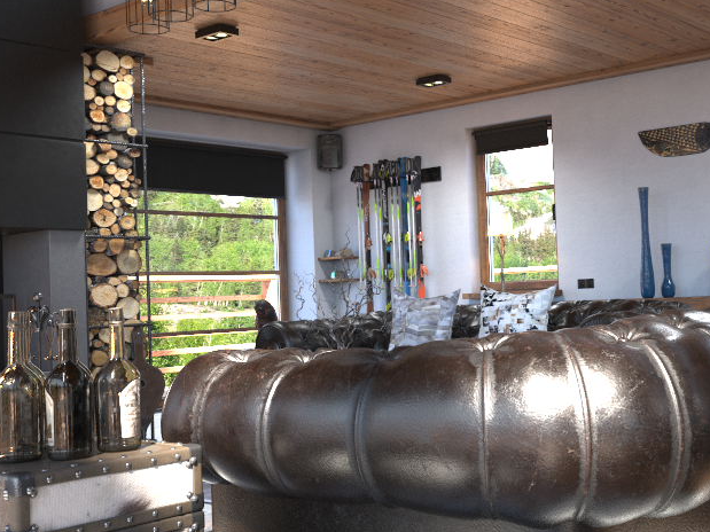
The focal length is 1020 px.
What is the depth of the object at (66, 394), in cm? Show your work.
Opposite edges: (67, 309), (70, 459)
Actual span ~ 29.2 cm
Span in pixels = sqrt((70 - 67)**2 + (459 - 309)**2) = 150 px
Distance = focal length * actual span / span in pixels = 1020 * 29.2 / 150 = 198.6 cm
